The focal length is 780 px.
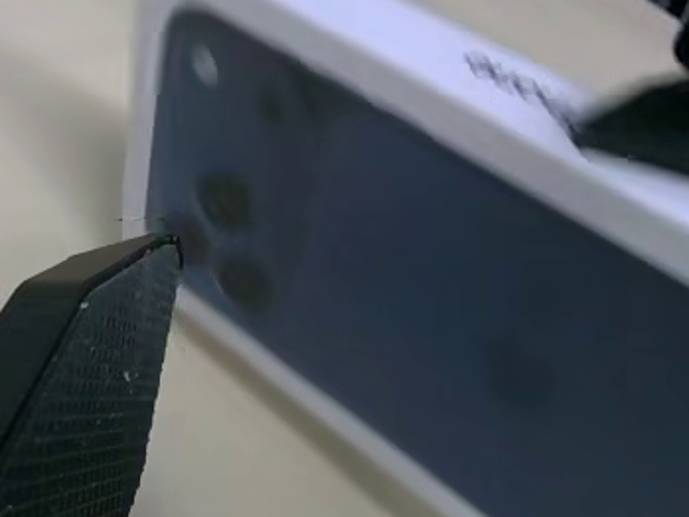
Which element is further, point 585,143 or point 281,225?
point 281,225

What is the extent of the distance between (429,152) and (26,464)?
9.2 cm

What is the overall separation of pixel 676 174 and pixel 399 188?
0.05m

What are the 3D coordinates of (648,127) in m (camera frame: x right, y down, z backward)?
(0.048, -0.021, -0.119)

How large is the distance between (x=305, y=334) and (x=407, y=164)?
0.190ft

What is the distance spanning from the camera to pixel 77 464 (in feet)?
0.24

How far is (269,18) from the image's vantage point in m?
0.15

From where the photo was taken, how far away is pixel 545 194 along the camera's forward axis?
128 mm

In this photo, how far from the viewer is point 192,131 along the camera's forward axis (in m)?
0.17

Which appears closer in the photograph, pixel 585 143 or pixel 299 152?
pixel 585 143

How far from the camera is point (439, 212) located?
143 mm

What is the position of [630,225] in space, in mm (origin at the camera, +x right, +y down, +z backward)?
(45, -5, -120)

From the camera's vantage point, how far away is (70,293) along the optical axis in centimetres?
7.7

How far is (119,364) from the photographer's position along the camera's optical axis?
0.08 meters

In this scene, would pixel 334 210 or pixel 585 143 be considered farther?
pixel 334 210

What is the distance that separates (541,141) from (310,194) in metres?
0.05

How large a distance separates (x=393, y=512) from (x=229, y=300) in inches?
2.57

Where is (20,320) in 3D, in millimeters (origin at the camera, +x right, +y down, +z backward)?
(-30, 6, -74)

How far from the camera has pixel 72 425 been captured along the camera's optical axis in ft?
0.23

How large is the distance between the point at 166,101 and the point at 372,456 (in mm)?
102

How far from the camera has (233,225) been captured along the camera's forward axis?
180mm
